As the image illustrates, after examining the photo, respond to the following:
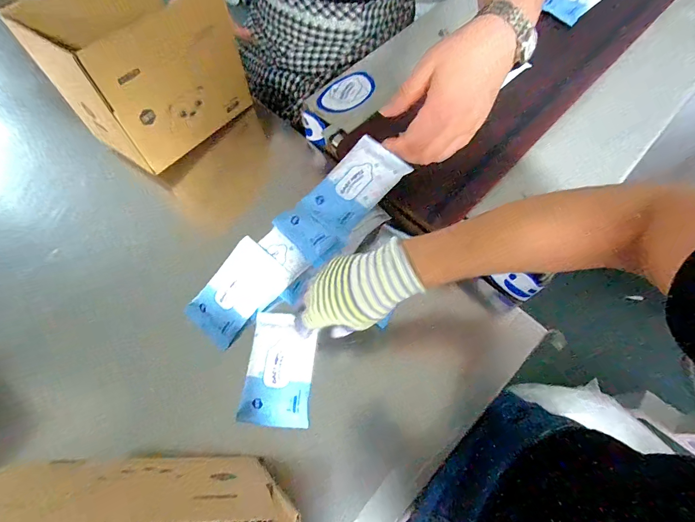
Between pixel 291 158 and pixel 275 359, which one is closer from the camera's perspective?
pixel 275 359

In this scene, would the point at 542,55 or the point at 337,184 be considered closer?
the point at 337,184

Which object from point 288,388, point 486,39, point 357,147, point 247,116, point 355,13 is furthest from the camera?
point 355,13

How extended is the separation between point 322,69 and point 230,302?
0.55 metres

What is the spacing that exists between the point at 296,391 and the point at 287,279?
0.14m

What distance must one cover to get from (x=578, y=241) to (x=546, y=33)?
0.60m

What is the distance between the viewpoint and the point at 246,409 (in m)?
0.42

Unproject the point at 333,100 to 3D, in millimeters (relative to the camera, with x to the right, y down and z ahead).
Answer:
(-22, -255, 550)

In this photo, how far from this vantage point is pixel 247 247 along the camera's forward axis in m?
0.49

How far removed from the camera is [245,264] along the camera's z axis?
1.570 ft

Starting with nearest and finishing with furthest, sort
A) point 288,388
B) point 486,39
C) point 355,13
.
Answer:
point 486,39 < point 288,388 < point 355,13

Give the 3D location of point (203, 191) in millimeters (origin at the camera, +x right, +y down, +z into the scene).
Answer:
(-272, -132, 656)

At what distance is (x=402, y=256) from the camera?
365mm

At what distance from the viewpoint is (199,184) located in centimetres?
64.9

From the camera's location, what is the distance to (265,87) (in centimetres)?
78.3

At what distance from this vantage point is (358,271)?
0.37 m

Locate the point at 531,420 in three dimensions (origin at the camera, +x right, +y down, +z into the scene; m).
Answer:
(0.216, 0.187, 0.406)

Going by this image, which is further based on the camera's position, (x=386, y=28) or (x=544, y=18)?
(x=386, y=28)

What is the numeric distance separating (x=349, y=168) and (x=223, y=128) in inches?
12.45

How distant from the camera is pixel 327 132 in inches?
20.37

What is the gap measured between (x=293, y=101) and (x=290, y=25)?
0.560 ft

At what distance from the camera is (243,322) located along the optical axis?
46.3 cm

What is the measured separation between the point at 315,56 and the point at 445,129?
0.55 metres
